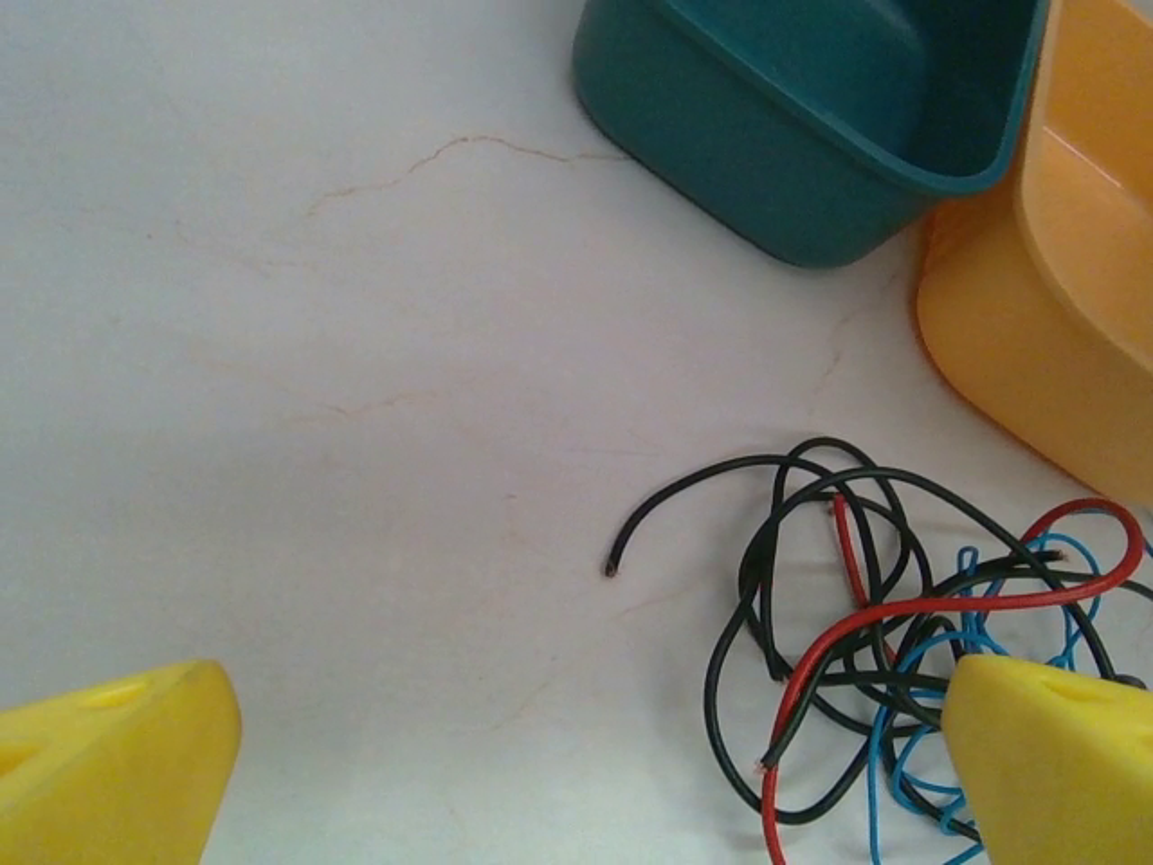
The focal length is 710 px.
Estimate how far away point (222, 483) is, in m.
0.172
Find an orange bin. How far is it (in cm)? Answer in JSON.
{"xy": [1034, 296], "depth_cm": 23.3}
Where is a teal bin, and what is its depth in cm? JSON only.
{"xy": [815, 121], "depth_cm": 21.2}
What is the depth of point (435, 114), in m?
0.243
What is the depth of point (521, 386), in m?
0.213
